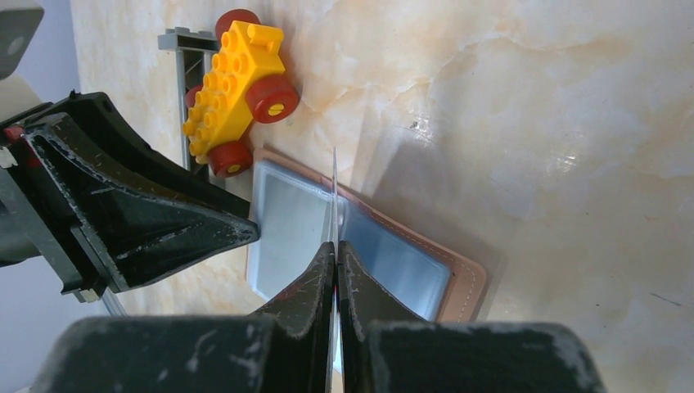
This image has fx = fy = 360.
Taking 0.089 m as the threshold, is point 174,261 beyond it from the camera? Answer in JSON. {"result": true}
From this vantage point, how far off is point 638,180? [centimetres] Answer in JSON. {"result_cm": 10}
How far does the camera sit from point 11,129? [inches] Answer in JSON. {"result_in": 6}
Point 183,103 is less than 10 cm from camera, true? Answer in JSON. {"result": false}
